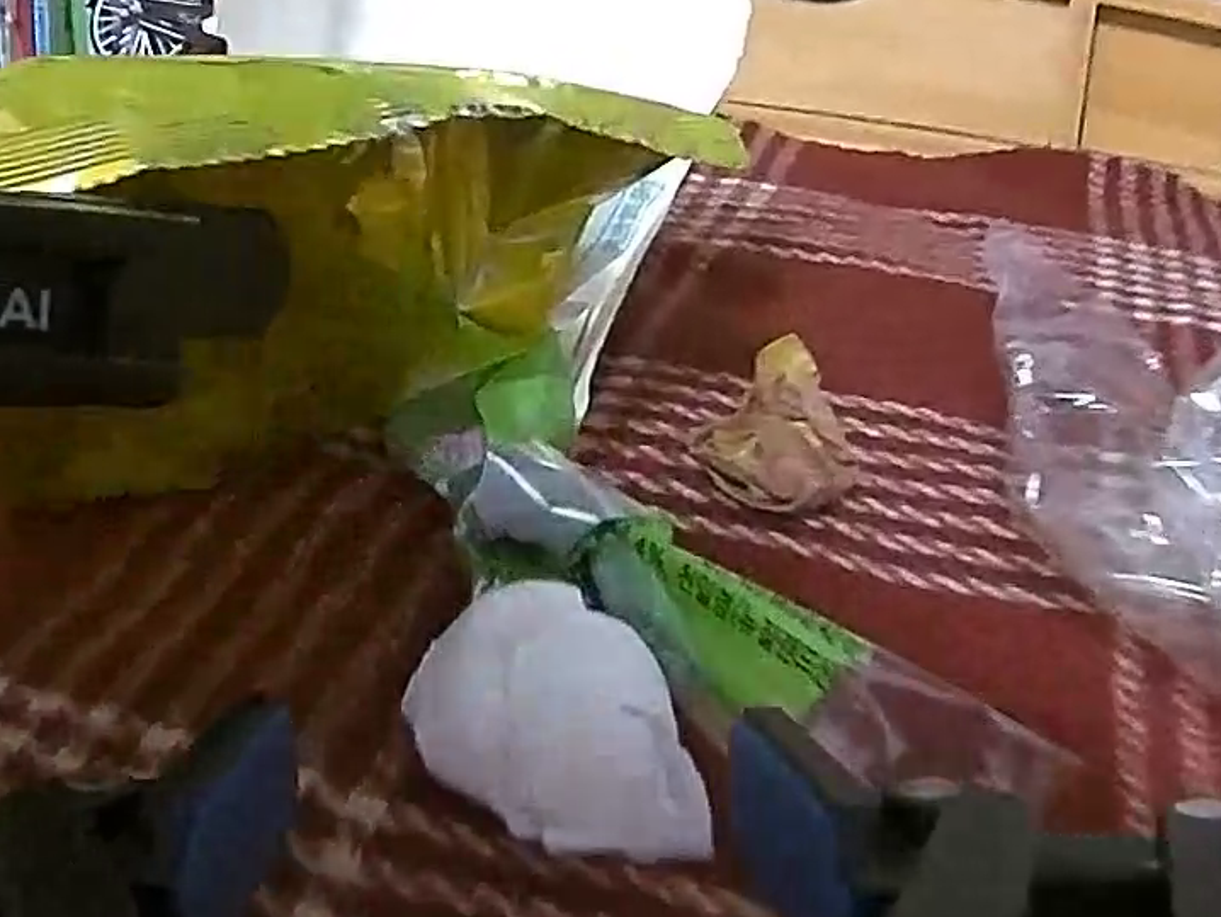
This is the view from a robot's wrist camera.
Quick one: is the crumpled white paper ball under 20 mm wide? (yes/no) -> no
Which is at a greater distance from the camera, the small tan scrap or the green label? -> the small tan scrap
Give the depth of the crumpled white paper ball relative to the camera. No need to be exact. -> approx. 180 mm
